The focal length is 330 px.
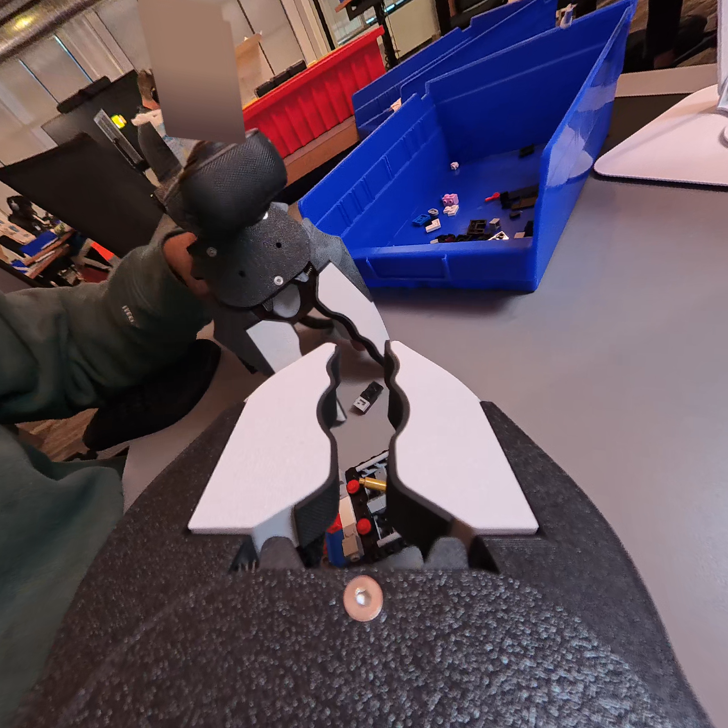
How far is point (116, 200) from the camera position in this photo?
1.02m

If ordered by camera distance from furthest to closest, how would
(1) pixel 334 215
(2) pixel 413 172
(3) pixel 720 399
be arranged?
(2) pixel 413 172
(1) pixel 334 215
(3) pixel 720 399

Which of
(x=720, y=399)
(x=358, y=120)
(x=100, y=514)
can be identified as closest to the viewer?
(x=720, y=399)

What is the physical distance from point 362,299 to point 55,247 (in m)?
4.41

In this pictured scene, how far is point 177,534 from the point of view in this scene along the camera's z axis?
0.06 meters

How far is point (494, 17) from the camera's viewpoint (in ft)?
1.95

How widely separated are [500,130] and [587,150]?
0.18 meters

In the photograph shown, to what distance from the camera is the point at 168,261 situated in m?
0.26

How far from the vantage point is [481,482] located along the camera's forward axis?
0.07 meters

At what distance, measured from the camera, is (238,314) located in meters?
0.21

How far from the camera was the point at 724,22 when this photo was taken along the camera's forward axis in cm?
25.7

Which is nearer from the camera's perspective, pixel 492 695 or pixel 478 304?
pixel 492 695

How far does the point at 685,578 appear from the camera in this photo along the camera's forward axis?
125mm

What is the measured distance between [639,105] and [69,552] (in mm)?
680

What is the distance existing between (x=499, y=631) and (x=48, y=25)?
7354mm

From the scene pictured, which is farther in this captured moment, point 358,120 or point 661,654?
point 358,120

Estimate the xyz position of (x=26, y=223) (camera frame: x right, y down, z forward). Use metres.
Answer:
(-3.804, -1.583, 3.729)

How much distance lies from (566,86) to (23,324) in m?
0.59

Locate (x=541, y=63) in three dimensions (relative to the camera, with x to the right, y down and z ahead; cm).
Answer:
(18.8, -31.7, 35.1)

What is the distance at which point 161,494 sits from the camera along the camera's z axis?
69 mm

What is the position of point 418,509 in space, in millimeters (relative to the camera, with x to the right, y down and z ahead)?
(11, 30, 68)

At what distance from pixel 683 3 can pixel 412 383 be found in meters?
3.69

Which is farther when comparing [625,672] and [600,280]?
[600,280]
